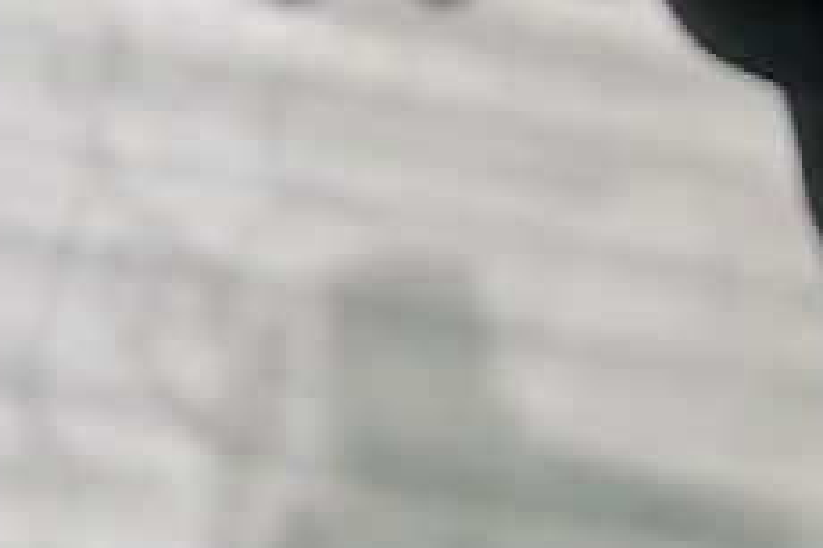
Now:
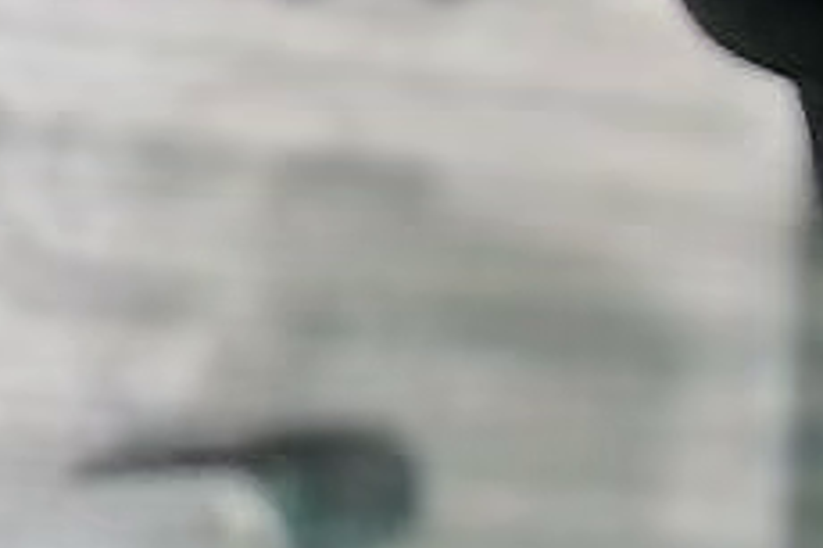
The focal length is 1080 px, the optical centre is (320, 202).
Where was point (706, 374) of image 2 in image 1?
out of view
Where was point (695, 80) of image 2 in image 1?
out of view
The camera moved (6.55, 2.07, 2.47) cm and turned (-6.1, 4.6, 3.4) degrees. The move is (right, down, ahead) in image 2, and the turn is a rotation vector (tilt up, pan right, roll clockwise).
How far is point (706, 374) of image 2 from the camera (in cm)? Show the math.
Match in image 1: out of view, so can't triangulate
Depth by eye ≈ 61.9 cm
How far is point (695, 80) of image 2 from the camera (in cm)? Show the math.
Match in image 1: out of view, so can't triangulate
Depth by eye ≈ 65.3 cm
